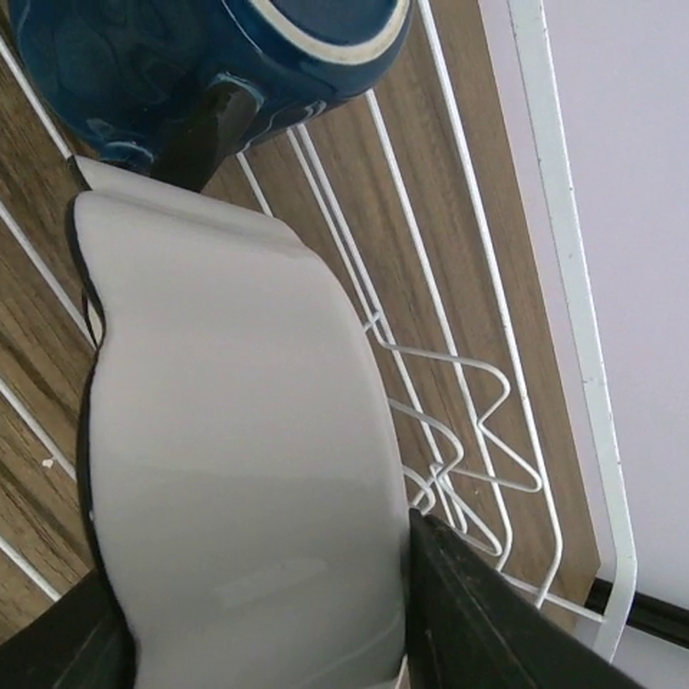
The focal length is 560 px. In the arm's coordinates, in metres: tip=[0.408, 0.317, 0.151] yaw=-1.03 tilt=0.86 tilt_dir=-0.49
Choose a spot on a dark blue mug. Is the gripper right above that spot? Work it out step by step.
Dark blue mug: at (152, 79)
Going straight down, the gripper lands at: (292, 546)
Error right in the image: about 0.008 m, after correcting for the viewing angle (in raw pixels, the point is left of the landing spot)
Error up in the image: about 0.098 m
Image right, in the arm's axes = (cos(yaw), sin(yaw)) = (cos(-1.03), sin(-1.03)) = (0.515, -0.857)
Image up, in the arm's axes = (-sin(yaw), cos(yaw)) = (0.857, 0.515)
Move = error right * image right + error up * image up = 0.008 * (0.515, -0.857) + 0.098 * (0.857, 0.515) = (0.088, 0.044) m
New position = tip + move = (0.408, 0.317) + (0.088, 0.044) = (0.496, 0.361) m
Length of the move = sqrt(0.088^2 + 0.044^2) = 0.098 m
Lined up (within 0.02 m)? 0.098 >= 0.02, so no
